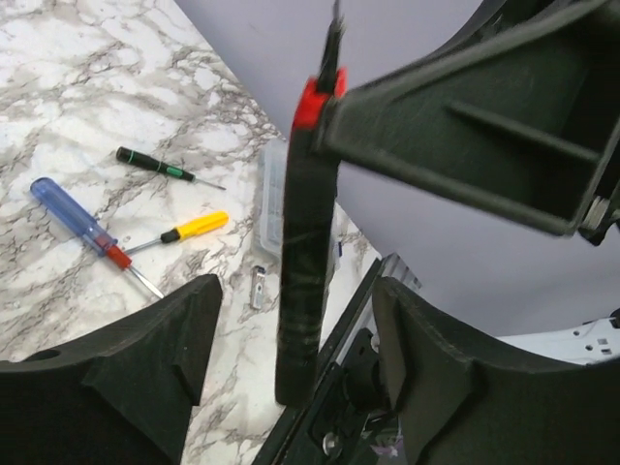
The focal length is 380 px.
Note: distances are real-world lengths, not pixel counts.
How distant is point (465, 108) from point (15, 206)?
42.1 centimetres

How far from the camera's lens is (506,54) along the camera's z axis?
10.9 centimetres

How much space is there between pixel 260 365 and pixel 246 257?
0.478 ft

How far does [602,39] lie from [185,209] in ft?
1.503

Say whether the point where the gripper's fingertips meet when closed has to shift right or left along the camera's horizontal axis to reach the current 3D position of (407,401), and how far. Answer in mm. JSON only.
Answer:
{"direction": "right", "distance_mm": 32}

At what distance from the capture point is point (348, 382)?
522mm

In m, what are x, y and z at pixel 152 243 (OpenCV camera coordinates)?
(-0.185, 0.007, 0.435)

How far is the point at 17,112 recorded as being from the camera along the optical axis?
1.331 feet

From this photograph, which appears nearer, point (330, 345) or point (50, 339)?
point (50, 339)

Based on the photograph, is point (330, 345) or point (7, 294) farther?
point (330, 345)

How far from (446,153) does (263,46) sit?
648mm

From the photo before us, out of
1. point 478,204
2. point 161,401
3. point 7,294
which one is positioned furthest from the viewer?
point 7,294

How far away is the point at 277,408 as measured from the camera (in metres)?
0.456

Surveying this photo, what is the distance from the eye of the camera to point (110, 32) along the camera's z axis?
54.0cm

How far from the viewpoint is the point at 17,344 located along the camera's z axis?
0.322 meters

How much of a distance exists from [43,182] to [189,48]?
376 mm

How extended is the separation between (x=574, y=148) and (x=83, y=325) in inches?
15.89

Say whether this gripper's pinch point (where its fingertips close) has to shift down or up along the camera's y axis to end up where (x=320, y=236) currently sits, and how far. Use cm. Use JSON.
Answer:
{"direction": "up", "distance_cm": 1.9}

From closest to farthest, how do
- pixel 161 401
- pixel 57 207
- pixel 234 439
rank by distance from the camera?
pixel 161 401
pixel 57 207
pixel 234 439

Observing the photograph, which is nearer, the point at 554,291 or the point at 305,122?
the point at 305,122

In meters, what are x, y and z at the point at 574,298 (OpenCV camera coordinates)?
(0.450, 0.106, 0.646)

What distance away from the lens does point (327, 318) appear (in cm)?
57.6

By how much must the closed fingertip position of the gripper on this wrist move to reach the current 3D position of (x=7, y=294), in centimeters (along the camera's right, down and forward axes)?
(-26.4, 3.1, 18.3)

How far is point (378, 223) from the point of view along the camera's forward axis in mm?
741

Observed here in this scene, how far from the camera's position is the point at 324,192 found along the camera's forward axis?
4.58 inches

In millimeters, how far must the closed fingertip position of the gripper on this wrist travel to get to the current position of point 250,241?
401

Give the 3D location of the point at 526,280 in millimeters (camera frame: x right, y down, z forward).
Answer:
(378, 77, 668)
